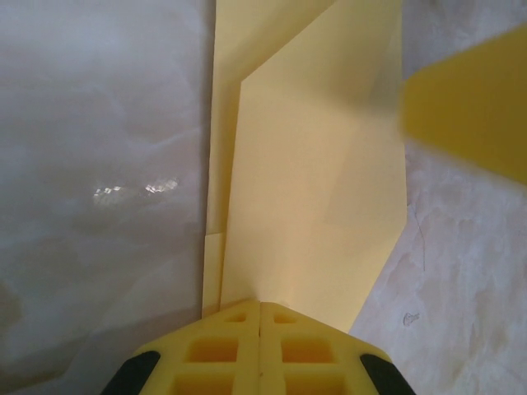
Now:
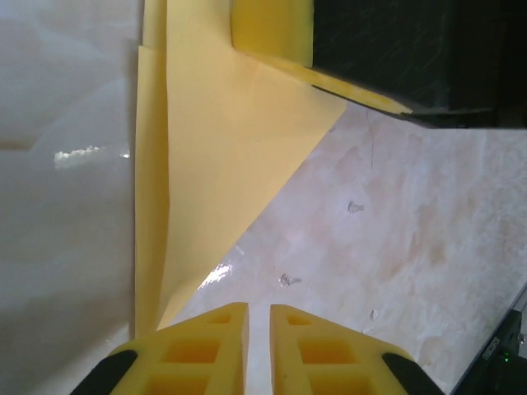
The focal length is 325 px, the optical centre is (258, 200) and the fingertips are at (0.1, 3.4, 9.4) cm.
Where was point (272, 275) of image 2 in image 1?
out of view
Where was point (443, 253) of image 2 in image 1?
[504, 335]
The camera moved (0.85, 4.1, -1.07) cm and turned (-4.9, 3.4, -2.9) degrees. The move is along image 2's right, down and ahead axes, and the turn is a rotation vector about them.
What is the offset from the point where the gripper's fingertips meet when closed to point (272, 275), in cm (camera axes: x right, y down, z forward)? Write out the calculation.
Match in image 1: out of view, so can't triangulate
Estimated depth ≈ 13.5 cm
Right of the camera = (x - centre x) * depth / focal length = (272 - 258) * 13.5 / 325 = 0.6 cm
Down from the camera = (y - centre y) * depth / focal length = (275 - 200) * 13.5 / 325 = 3.1 cm
Offset = (right, down, depth) - fingertips = (0.6, 3.1, 13.5) - (0.1, 3.4, 9.4) = (0.5, -0.3, 4.1) cm
Between the fingers? no
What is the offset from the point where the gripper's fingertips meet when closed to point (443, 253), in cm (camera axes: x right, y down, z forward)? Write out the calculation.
Match in image 1: (504, 335)
Lens distortion: small
Corrected for the turn = (504, 335) rotated by (4.9, -3.4, 2.9) degrees = (462, 310)
Shift in y = 310 - 253 = 57 px
Pixels from centre = 310 - 200 = 110 px
Depth = (focal length * move down - pixels from centre * move ahead) / shift = (325 * 4.1 - 110 * (-1.07)) / 57 = (1332.5 - (-117.7)) / 57 = 1450.2 / 57 = 25.4 cm
Right of the camera ≈ 14.6 cm
Down from the camera ≈ 4.2 cm
Offset = (right, down, depth) - fingertips = (14.6, 4.2, 25.4) - (0.1, 3.4, 9.4) = (14.5, 0.8, 16.0) cm
Between the fingers? no
